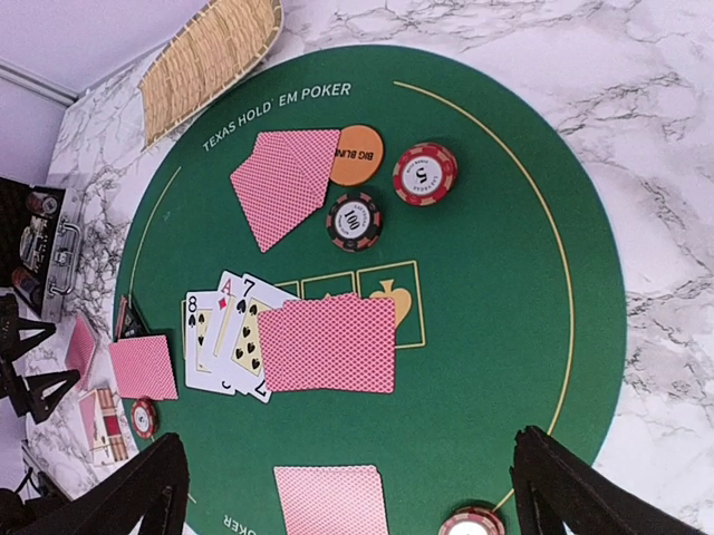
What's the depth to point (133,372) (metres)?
0.356 m.
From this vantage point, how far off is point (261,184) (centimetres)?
31.6 cm.
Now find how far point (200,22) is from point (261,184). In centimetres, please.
25.1 cm.
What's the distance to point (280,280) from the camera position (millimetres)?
294 mm.
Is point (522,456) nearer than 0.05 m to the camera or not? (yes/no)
No.
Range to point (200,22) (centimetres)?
37.4 cm.
